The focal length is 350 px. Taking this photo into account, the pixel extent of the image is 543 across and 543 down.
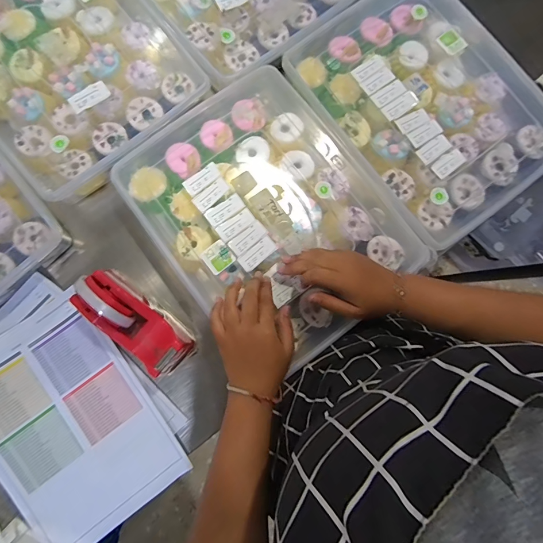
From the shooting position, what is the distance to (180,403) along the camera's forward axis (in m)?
0.50

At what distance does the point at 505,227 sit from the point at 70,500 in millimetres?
1192

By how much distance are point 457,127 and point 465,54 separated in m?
0.10

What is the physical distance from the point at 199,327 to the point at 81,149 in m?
0.31

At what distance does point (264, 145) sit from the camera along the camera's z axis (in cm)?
49.9

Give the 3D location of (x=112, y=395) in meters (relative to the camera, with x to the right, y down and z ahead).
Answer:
(-0.221, 0.169, 0.491)

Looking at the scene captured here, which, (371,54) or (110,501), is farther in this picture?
(371,54)

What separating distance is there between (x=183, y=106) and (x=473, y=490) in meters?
0.52

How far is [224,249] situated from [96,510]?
383 millimetres

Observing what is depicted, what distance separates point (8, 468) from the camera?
0.46 m

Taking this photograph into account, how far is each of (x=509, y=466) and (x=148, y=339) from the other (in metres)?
0.37

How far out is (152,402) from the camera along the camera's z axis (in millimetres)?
494

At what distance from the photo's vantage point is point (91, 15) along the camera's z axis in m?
0.48

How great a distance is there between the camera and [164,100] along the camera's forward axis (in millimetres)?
487

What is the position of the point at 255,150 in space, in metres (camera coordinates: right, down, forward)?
(-0.025, -0.177, 0.498)

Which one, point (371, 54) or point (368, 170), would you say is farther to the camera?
point (371, 54)

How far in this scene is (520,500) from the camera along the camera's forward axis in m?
0.19

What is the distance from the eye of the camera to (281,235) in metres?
0.47

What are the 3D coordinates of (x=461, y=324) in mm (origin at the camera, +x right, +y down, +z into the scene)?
(200, 54, 401)

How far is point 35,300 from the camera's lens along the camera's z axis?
1.602 ft
